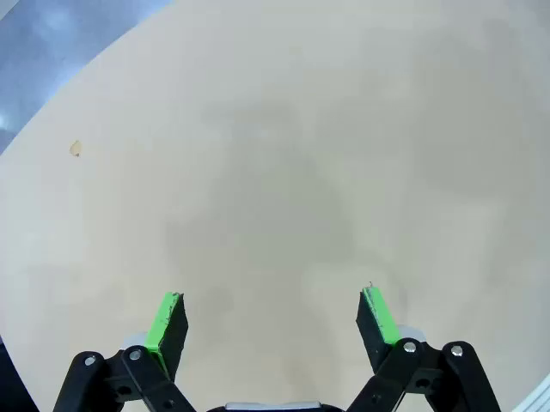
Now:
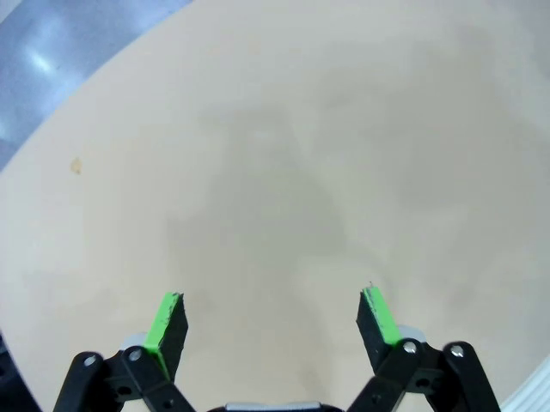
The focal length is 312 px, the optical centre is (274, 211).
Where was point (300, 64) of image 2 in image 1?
[312, 52]
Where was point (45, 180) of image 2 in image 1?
[41, 166]
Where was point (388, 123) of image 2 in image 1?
[403, 115]
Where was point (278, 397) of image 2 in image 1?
[282, 398]
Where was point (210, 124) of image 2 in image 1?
[217, 110]
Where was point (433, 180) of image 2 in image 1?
[447, 175]
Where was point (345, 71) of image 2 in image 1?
[358, 60]
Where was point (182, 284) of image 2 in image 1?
[184, 278]
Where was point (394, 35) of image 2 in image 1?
[409, 27]
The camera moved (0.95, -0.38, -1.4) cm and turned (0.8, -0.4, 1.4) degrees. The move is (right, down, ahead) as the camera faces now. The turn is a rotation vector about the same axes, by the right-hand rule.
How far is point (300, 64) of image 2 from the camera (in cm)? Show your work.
Same point in image 1: (312, 52)
Lens distortion: too large to triangulate
Depth by eye ≈ 28.8 cm
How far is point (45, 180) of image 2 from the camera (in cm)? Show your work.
Same point in image 1: (41, 166)
Lens distortion: too large to triangulate
Depth by eye ≈ 30.1 cm
